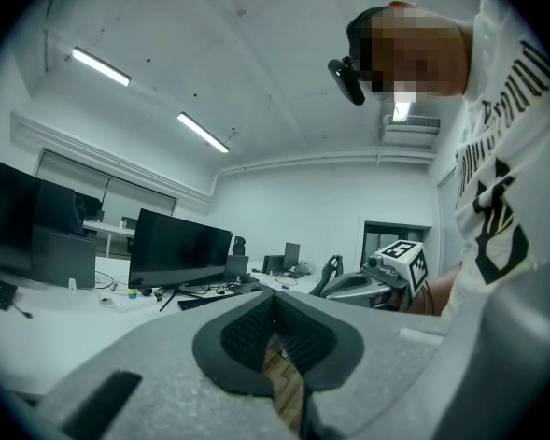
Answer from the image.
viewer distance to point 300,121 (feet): 8
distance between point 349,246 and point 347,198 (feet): 3
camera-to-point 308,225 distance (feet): 9
